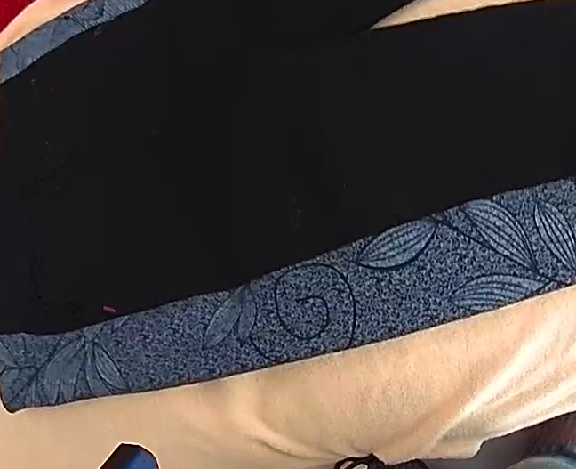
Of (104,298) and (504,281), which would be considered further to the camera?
(104,298)

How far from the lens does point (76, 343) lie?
40.0 cm

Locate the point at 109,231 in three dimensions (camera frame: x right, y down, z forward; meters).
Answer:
(-0.137, -0.004, 0.405)

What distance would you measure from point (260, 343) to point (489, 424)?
6.46 inches

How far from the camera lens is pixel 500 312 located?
304 mm

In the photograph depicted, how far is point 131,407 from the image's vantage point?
39.8cm

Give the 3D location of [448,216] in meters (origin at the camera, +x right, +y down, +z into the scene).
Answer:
(0.091, -0.011, 0.303)

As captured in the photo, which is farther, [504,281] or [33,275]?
[33,275]

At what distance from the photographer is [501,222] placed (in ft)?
0.962

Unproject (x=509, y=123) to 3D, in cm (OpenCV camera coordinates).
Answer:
(12.6, -6.7, 29.7)

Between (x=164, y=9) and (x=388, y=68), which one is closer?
(x=388, y=68)

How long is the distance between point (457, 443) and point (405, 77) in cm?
25.2

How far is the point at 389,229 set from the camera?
0.318 meters

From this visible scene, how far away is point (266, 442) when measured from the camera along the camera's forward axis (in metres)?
0.387

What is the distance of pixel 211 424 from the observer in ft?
1.273

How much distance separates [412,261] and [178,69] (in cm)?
24.2

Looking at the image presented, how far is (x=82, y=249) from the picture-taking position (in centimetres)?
41.2

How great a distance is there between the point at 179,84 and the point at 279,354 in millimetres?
220

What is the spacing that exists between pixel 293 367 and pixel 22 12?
50.3 centimetres

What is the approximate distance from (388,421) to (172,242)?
195 millimetres

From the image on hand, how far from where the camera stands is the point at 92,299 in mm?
401
